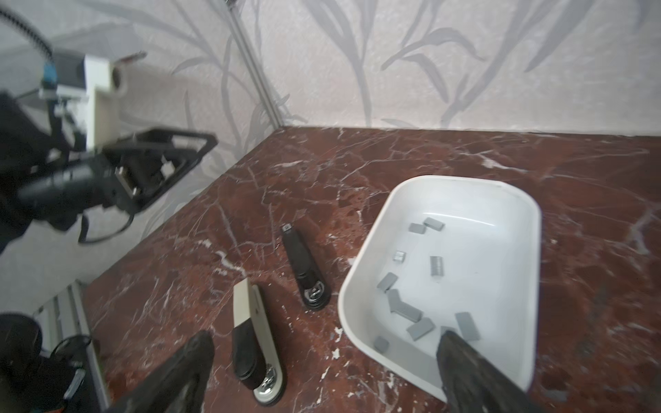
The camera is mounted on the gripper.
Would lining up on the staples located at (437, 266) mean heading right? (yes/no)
yes
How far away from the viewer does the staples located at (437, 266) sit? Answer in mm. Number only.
313
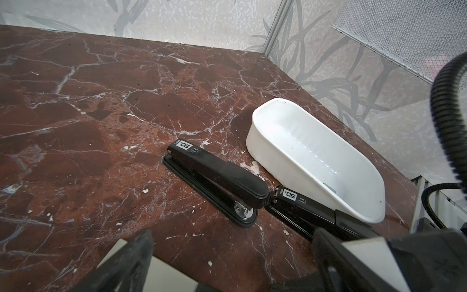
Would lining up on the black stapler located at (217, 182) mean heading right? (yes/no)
no
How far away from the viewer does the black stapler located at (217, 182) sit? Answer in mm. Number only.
213
